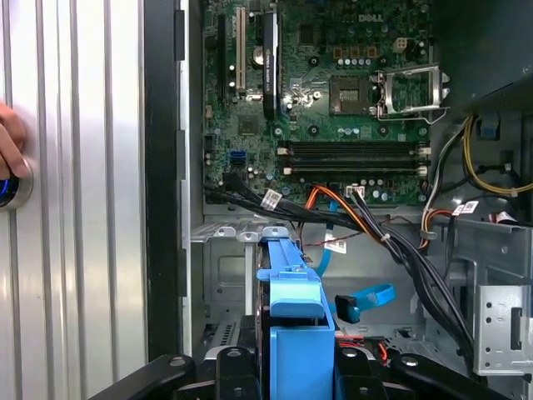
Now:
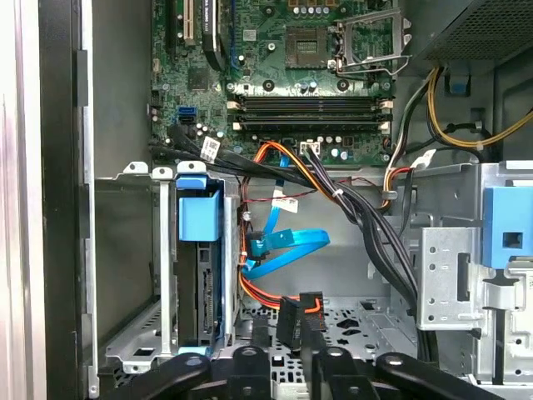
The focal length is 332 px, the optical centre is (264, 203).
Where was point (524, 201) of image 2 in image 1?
out of view
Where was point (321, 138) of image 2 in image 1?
[364, 181]
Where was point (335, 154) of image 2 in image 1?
[376, 195]
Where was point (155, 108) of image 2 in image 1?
[208, 152]
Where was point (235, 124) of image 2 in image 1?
[286, 169]
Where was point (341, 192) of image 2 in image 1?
[388, 236]
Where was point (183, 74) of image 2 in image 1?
[233, 119]
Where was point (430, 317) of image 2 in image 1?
[487, 364]
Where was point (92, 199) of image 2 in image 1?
[189, 261]
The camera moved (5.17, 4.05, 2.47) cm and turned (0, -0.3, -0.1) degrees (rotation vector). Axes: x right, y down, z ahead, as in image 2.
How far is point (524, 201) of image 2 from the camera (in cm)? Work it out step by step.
Match in image 1: out of view, so can't triangulate
Estimated depth ≈ 18.0 cm
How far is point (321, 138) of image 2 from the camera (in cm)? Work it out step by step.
Match in image 1: (364, 181)
Lens distortion: small
Corrected for the turn = (364, 181) rotated by (0, 0.3, 0.1) degrees = (366, 181)
Disparity in x = 366 − 321 = 45 px
Pixels from centre = 366 − 264 = 102 px
Depth = (focal length × move right − pixels from centre × move ahead) / disparity = (332 × 5.17 − 102 × 2.47) / 45 = (1716.44 − 251.94) / 45 = 1464.5 / 45 = 32.5 cm
